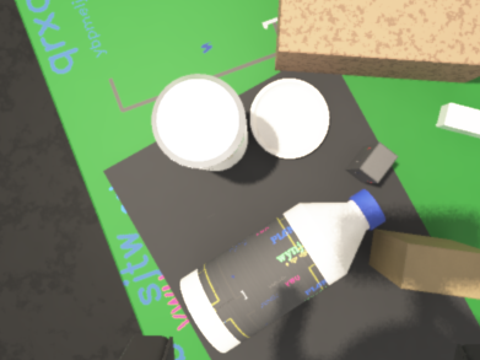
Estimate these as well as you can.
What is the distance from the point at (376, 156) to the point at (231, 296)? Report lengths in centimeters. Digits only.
15
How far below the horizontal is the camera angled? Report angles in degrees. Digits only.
89
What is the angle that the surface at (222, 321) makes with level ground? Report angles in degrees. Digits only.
9
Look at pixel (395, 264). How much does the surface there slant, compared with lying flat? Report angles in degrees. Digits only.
90
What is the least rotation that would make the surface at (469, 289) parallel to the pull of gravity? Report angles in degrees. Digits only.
90
